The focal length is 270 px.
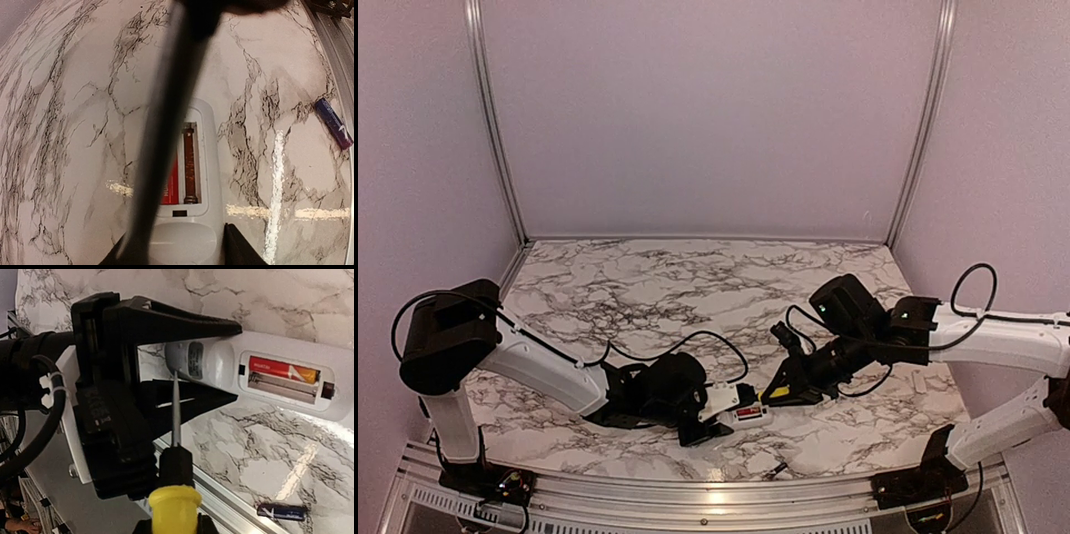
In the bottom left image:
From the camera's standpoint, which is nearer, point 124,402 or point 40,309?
point 124,402

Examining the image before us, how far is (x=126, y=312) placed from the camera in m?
0.14

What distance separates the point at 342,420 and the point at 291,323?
73 millimetres

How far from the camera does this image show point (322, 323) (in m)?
0.15

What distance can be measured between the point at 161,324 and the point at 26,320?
0.48m

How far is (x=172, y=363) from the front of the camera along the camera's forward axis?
0.662 ft

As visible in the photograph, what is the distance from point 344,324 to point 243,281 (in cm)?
7.9

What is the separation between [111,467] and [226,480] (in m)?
0.17

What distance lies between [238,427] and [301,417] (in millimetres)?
54

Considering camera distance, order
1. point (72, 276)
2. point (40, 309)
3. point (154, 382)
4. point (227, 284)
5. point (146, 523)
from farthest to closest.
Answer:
point (40, 309), point (72, 276), point (154, 382), point (227, 284), point (146, 523)

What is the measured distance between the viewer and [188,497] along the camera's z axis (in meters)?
0.09

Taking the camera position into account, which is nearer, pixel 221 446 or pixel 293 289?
pixel 293 289

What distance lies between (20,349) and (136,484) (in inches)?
5.28

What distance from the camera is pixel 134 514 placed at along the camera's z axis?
1.193ft

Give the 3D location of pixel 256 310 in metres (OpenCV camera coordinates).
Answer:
(0.057, -0.064, 0.179)

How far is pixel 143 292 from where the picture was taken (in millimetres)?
248

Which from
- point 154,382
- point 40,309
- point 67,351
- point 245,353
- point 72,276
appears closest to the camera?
point 67,351

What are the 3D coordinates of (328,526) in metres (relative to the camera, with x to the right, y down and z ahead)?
(0.121, 0.100, 0.176)

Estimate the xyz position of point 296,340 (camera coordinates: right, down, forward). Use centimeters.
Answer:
(7.4, -3.7, 15.2)

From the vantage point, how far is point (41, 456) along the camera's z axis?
2.060ft

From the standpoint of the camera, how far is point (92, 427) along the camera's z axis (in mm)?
91

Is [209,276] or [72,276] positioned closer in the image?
[209,276]

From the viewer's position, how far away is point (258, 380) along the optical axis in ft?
0.54
